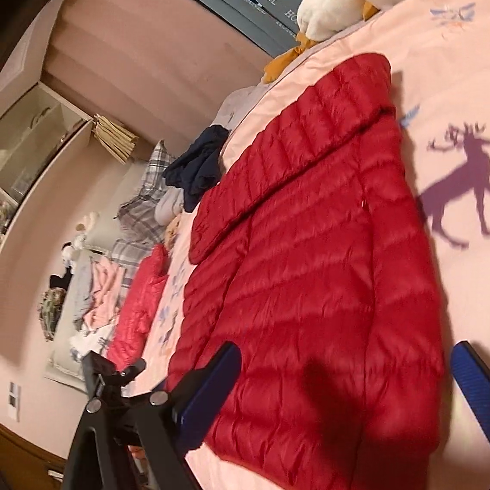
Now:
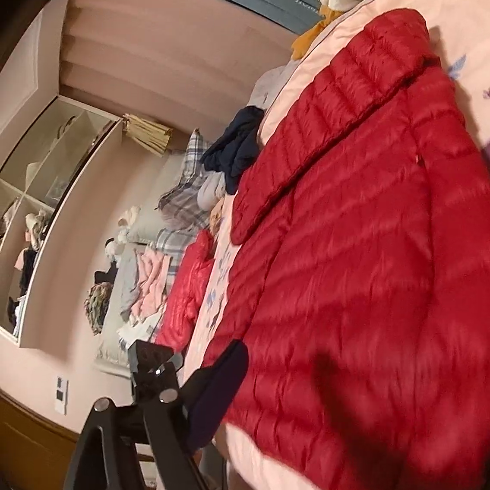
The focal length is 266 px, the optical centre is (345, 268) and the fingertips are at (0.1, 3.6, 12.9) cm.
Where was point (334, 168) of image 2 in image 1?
[290, 201]
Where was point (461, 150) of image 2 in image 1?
[399, 198]
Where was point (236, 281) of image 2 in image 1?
[193, 298]
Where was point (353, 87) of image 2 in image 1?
[315, 128]
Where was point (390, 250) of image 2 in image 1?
[339, 279]
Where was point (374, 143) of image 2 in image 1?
[326, 183]
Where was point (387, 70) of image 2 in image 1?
[347, 116]
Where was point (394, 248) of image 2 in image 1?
[341, 277]
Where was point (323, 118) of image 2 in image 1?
[285, 153]
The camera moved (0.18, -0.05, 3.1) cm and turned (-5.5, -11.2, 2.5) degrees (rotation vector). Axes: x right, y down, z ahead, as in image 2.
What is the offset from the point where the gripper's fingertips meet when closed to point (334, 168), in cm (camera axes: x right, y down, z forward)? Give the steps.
In image 1: (290, 201)
Lens distortion: small
With the camera's turn undone = (290, 201) rotated by (5.5, 11.2, -2.5) degrees = (339, 176)
Disparity in y = 176 - 168 = 8 px, too small to triangulate
Depth by eye: about 22.0 cm
Right of the camera: about -0.9 cm
Down from the camera: about -8.7 cm
From the fingertips = (right, down, depth) - fingertips = (-0.9, -8.7, 22.0) - (0.1, 3.6, 12.9) = (-1.0, -12.3, 9.1) cm
Between the fingers? no
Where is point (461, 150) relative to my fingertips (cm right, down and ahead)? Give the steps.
In image 1: (399, 198)
Lens distortion: too large to triangulate
Depth by eye: about 12.4 cm
Right of the camera: about 6.3 cm
Down from the camera: about -6.4 cm
From the fingertips = (right, down, depth) - fingertips = (6.3, -6.4, 12.4) - (0.1, 3.6, 12.9) = (6.2, -10.0, -0.5) cm
Between the fingers? no
